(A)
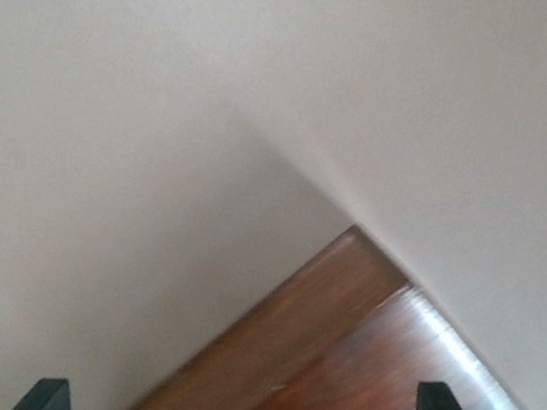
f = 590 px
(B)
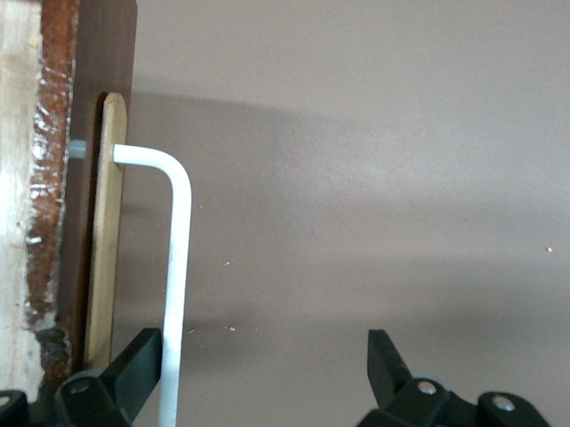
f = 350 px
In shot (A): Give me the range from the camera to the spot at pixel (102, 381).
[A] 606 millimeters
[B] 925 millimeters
A
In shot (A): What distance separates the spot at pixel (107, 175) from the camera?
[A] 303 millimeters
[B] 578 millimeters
B
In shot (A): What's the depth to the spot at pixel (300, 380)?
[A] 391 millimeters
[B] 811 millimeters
A
